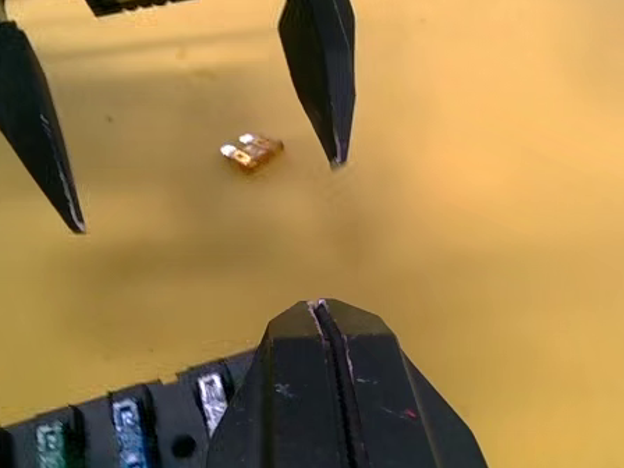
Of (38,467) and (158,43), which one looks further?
(158,43)

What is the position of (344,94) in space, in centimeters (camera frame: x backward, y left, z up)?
(-15.3, -0.9, 3.8)

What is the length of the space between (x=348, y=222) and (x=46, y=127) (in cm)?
8.8

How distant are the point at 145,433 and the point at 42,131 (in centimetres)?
8.5

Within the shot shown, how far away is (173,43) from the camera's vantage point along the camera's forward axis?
0.787 ft

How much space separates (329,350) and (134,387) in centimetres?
5.0

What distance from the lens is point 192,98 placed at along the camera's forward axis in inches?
8.42

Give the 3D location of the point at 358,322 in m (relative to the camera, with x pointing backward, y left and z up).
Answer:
(-0.083, -0.007, -0.014)

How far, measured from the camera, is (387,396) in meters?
0.07

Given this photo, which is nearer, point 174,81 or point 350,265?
point 350,265

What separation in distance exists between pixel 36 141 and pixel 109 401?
0.07 meters

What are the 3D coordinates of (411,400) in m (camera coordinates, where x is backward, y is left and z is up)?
(-0.068, -0.012, -0.021)

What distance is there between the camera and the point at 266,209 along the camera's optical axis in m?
0.17

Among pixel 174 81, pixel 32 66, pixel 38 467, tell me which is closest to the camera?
pixel 38 467

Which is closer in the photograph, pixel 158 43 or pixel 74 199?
pixel 74 199

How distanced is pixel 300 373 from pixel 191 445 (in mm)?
44

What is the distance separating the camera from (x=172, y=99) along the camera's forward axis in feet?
0.70

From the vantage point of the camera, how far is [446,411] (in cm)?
7.0

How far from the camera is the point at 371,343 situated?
76 millimetres

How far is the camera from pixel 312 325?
8.3 centimetres

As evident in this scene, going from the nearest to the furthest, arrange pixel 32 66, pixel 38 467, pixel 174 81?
pixel 38 467, pixel 32 66, pixel 174 81

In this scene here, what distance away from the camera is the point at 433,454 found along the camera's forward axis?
63mm
